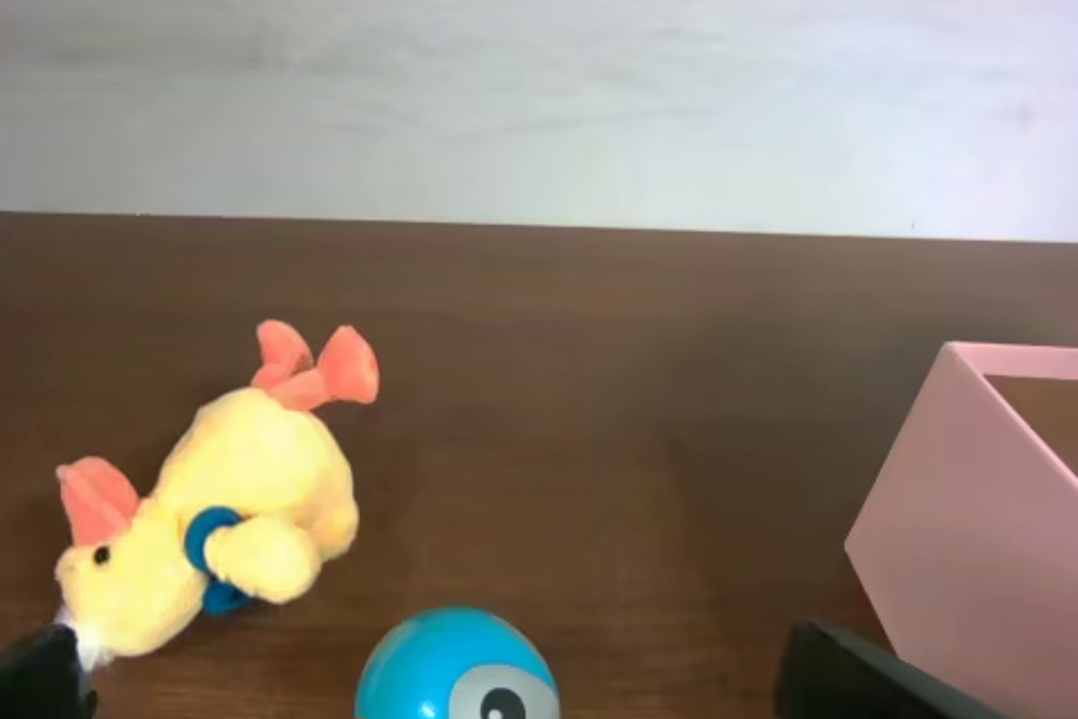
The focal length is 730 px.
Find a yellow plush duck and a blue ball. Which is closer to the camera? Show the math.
Yellow plush duck: pixel (236, 529), depth ~ 24.4 cm
Blue ball: pixel (454, 715), depth ~ 18.6 cm
Depths: 18.6 < 24.4
Closer to the camera: blue ball
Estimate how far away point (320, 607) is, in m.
0.28
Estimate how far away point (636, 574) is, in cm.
29.8
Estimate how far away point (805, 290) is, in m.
0.51
